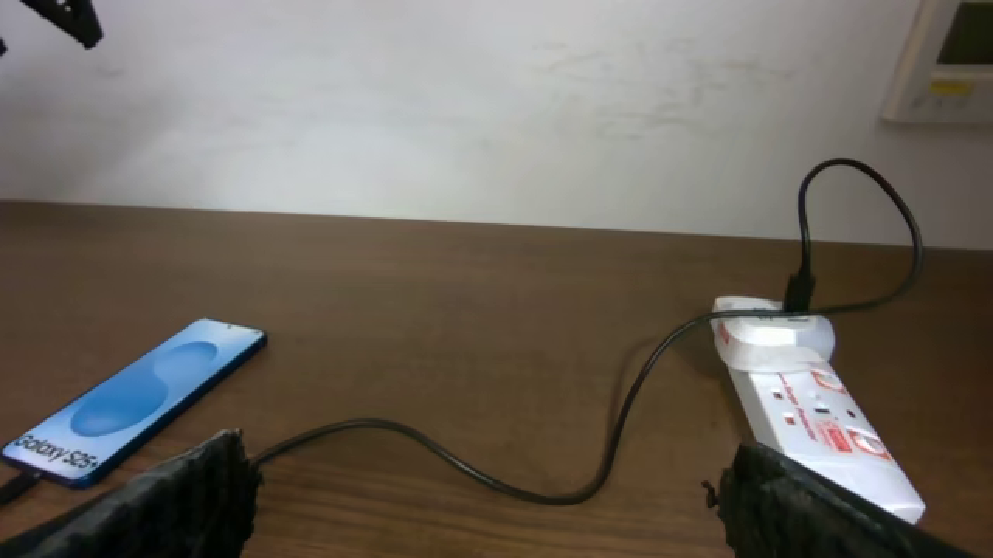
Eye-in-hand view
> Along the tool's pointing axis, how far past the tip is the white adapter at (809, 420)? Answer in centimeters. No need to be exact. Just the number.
17
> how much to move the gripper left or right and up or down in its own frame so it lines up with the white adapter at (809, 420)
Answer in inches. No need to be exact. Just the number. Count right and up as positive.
[+7, -5]
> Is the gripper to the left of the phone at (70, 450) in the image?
No
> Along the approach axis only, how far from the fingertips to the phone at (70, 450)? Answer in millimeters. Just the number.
158
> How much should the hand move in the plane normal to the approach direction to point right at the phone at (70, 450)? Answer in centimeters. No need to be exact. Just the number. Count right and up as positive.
[-26, -15]
